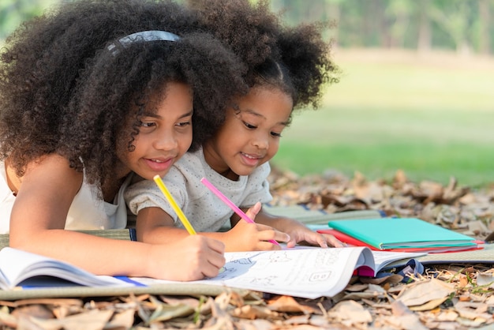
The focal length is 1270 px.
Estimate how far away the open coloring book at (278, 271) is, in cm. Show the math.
Endpoints: (133, 278), (423, 253)
Physical size ~ 38.7 cm
Apparent size = sqrt((423 - 133)**2 + (278 - 253)**2) = 291 px
Depth = focal length * physical size / apparent size = 1270 * 38.7 / 291 = 168.9 cm
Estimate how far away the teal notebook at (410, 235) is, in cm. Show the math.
Endpoints: (328, 222), (475, 244)
Physical size ~ 23.2 cm
Apparent size = sqrt((475 - 328)**2 + (244 - 222)**2) = 149 px
Depth = focal length * physical size / apparent size = 1270 * 23.2 / 149 = 197.7 cm
